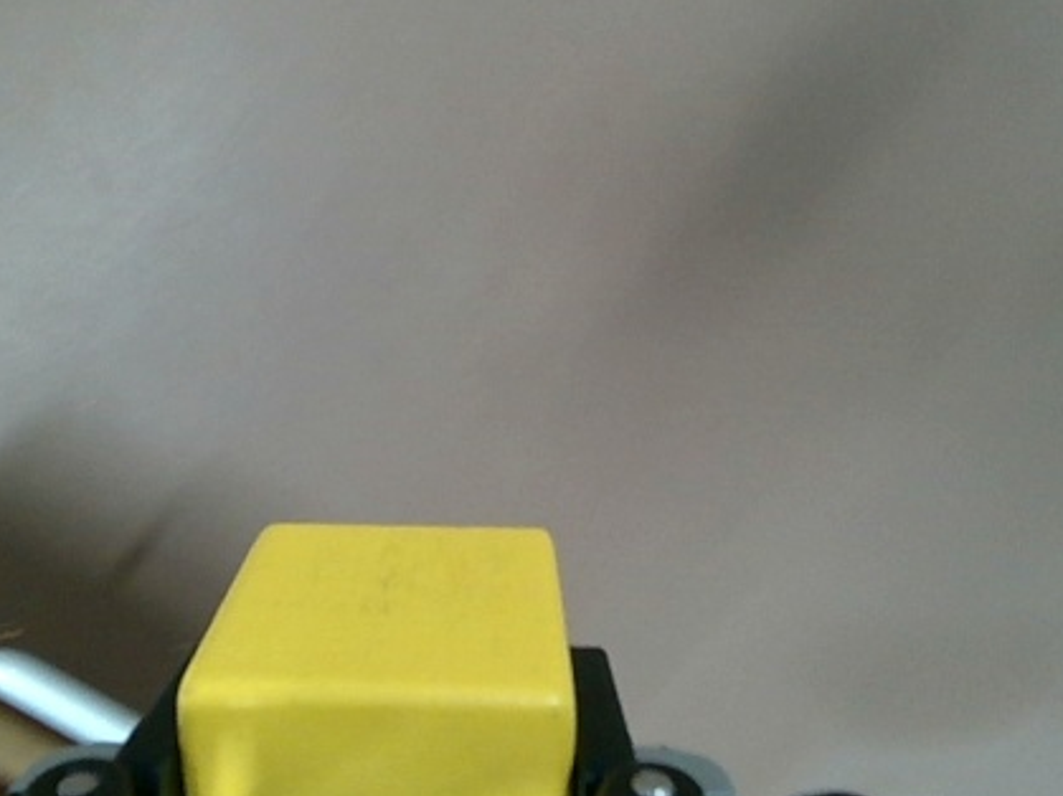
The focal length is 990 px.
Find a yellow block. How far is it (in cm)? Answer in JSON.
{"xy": [379, 688], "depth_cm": 11.8}
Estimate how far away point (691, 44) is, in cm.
49.5
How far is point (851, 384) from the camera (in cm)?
54.0
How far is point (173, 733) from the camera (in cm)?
12.9
